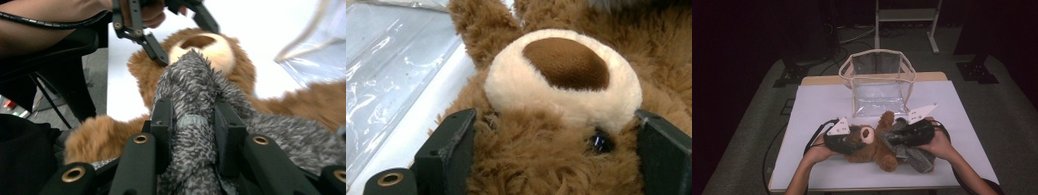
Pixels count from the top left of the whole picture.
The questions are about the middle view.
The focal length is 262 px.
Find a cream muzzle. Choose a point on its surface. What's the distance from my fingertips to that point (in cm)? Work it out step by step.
Where the fingertips would meet: at (550, 126), depth ≈ 11.4 cm
Cream muzzle: at (520, 91), depth ≈ 9.4 cm
Ahead = object depth - fingertip depth = 9.4 - 11.4 = -2.0 cm
Right of the fingertips ≈ -1.2 cm
Down from the fingertips ≈ -1.4 cm
Straight-line distance = sqrt(ahead^2 + right^2 + down^2) = sqrt((-2.0)^2 + (-1.2)^2 + (-1.4)^2) = 2.7 cm
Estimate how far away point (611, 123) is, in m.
0.092
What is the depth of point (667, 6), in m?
0.138
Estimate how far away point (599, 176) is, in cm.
8.7
